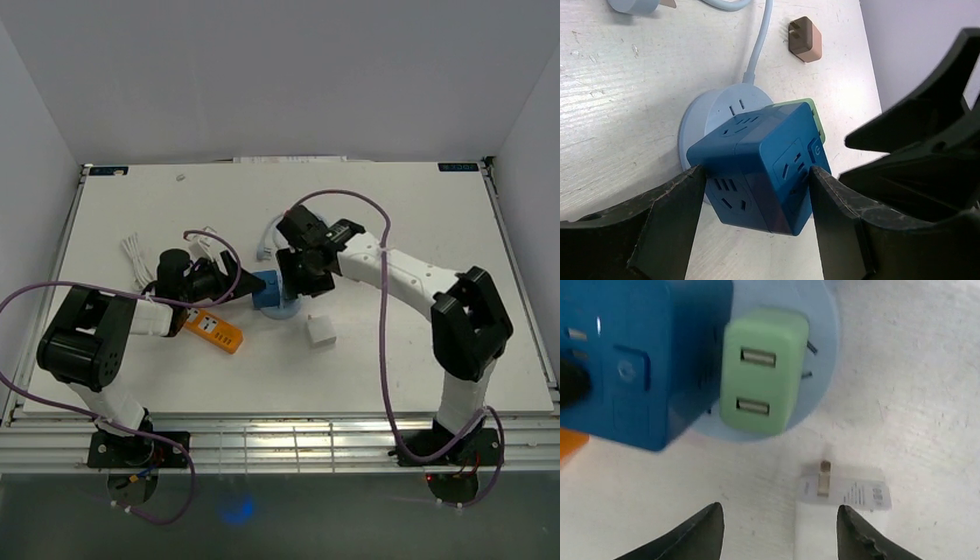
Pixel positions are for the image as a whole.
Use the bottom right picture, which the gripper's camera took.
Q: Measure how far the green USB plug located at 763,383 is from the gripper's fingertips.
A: About 2.0 inches from the green USB plug located at 763,383.
